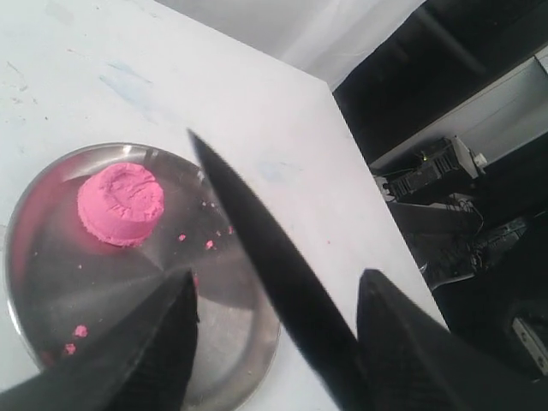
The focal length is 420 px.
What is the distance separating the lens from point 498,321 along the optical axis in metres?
1.410

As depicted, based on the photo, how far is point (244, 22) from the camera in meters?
0.779

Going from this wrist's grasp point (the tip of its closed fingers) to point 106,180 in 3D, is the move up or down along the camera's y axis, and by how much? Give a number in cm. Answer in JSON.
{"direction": "up", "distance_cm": 3.7}

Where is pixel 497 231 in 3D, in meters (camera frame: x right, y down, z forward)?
(1.818, 0.369, 3.440)

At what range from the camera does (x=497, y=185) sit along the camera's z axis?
11.262 ft

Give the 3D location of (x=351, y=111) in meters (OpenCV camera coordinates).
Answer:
(0.484, -0.458, 2.600)

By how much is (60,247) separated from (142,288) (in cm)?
7.5

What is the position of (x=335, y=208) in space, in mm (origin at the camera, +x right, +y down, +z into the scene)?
(100, 36, 678)

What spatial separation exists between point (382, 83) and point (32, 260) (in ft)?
7.882

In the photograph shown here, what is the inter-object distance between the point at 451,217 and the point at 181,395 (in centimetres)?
346.4

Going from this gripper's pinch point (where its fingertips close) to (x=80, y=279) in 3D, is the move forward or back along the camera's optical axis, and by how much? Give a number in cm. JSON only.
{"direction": "forward", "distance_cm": 21.6}

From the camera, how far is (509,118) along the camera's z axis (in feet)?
8.833

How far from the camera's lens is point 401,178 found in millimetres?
2656

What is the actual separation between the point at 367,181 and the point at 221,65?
0.361 metres

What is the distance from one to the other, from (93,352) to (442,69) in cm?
251.3

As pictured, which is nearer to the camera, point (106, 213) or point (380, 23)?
point (106, 213)

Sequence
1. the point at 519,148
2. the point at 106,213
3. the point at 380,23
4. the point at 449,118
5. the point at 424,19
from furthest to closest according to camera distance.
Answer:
the point at 519,148 > the point at 449,118 > the point at 424,19 > the point at 380,23 > the point at 106,213

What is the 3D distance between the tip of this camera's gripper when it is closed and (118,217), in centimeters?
26.1

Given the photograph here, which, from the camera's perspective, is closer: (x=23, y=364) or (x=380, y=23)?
(x=23, y=364)

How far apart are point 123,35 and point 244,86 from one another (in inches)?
8.46

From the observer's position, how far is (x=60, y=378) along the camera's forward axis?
2.64 inches

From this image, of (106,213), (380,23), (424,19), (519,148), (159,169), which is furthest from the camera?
(519,148)

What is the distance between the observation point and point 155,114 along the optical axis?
51.4 centimetres

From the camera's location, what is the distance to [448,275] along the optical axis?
2709 mm

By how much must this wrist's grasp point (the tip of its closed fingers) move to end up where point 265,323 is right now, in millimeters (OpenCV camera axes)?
(-10, 106, 304)

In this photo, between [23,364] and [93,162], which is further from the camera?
[93,162]

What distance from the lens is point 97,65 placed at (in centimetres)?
49.5
